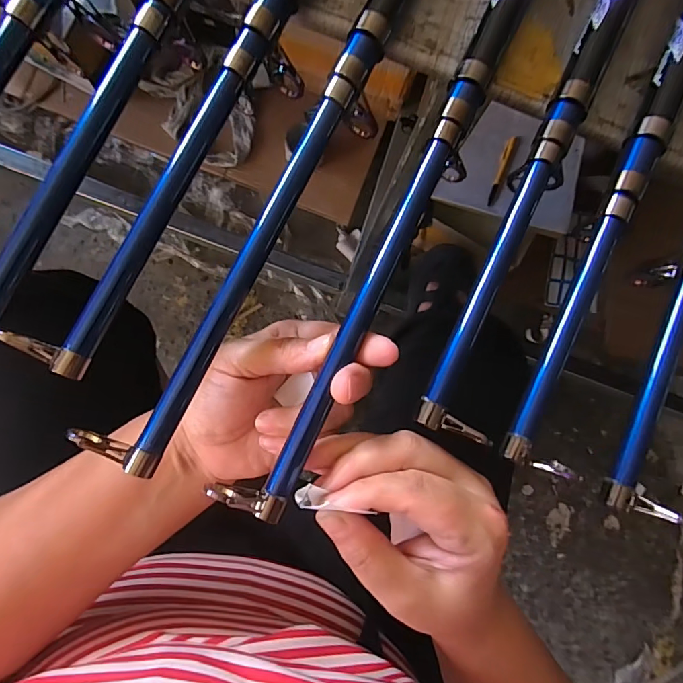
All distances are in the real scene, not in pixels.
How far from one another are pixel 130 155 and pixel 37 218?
48.0 centimetres

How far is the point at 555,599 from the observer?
1001 mm

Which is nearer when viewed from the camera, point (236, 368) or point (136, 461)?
point (136, 461)

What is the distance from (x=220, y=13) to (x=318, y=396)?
35.36 inches

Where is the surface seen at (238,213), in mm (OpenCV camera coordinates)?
(-240, -298, 1027)

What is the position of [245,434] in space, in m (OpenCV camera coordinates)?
(-0.050, 0.048, 0.230)

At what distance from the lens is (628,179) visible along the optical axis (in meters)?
0.220

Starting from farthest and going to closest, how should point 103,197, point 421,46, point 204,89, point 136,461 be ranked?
point 204,89 > point 103,197 > point 421,46 > point 136,461

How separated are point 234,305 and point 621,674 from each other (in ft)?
4.281

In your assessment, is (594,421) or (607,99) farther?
(594,421)

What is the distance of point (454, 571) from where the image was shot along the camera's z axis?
0.191 meters

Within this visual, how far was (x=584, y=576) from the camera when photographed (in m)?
1.022

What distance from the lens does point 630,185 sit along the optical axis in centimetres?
21.8

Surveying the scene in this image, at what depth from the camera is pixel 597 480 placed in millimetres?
1082

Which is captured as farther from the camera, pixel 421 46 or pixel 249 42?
pixel 421 46

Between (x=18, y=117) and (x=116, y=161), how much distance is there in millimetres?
222

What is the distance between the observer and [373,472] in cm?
19.4

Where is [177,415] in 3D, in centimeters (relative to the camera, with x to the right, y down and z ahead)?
(-7.1, 3.2, 19.2)

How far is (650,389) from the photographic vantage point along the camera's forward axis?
8.33 inches

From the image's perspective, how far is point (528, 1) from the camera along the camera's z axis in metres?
0.232

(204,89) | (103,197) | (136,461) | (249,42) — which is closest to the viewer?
(136,461)

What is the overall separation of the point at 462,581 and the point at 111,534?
178 mm

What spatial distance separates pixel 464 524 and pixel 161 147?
0.960 meters
